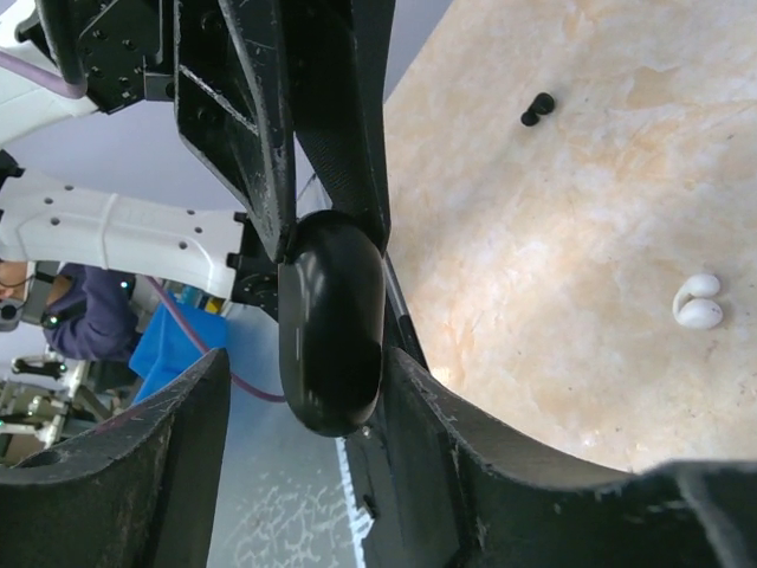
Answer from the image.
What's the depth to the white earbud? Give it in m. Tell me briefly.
0.242 m, roughly.
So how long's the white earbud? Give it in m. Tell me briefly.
Around 0.027 m, longest side.
